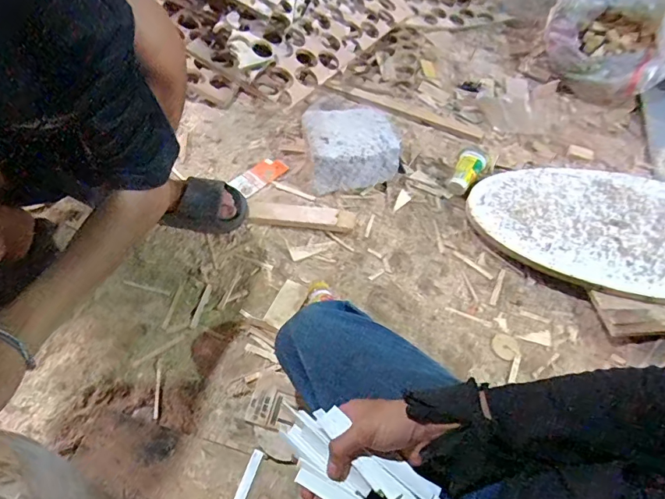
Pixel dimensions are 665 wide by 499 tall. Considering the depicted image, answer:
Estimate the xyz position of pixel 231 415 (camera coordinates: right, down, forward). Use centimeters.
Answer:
(-15.1, 24.5, 64.5)

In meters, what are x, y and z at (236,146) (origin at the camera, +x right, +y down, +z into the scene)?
(-0.221, -0.235, 1.001)

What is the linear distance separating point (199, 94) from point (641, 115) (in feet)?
3.874

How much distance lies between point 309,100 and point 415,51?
0.405 metres

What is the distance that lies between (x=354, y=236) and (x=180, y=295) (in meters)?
0.347

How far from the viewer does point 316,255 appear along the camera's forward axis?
0.841 m

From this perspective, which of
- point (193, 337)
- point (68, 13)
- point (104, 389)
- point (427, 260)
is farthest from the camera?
point (427, 260)

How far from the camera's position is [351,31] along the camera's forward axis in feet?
3.850

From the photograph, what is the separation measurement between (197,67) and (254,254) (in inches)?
22.59

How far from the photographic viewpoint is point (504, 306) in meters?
0.822

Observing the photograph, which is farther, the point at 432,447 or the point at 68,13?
the point at 68,13

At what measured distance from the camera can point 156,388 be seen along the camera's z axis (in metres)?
0.669

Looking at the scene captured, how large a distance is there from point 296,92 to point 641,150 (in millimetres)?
874

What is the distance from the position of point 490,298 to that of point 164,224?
0.640 metres

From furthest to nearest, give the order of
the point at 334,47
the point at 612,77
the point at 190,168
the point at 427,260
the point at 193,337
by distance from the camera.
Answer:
the point at 612,77, the point at 334,47, the point at 190,168, the point at 427,260, the point at 193,337

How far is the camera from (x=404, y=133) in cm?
109.7

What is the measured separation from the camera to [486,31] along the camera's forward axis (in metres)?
1.428

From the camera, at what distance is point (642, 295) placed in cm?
81.5

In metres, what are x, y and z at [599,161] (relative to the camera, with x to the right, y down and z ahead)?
(0.638, -0.212, 1.088)

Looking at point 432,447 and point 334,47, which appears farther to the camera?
point 334,47

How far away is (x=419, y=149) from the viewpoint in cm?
106.6

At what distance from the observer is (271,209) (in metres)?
0.882

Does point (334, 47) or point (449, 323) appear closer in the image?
point (449, 323)
